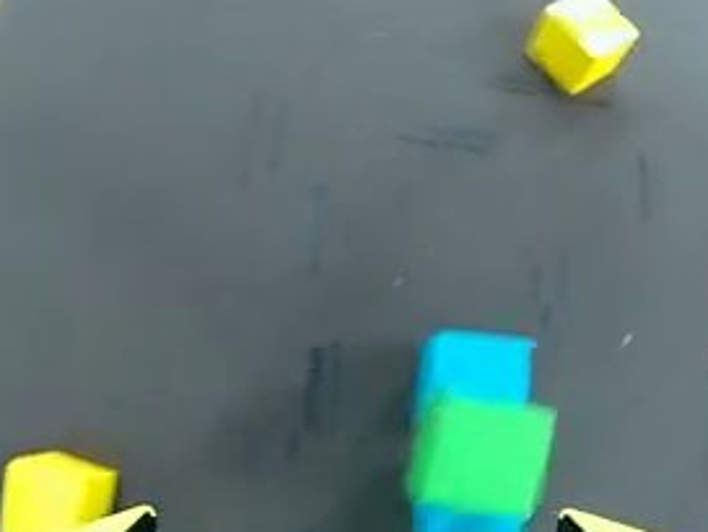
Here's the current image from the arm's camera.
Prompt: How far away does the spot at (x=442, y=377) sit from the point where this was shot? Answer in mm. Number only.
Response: 162

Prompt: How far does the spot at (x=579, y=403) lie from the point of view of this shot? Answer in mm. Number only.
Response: 190

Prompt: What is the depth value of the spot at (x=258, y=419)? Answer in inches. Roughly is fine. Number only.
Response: 7

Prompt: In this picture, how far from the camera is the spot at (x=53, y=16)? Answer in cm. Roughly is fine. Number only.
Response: 23

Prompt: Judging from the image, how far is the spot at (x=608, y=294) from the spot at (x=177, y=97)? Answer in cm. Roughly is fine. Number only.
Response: 19

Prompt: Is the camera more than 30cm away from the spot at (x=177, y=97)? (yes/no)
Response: No

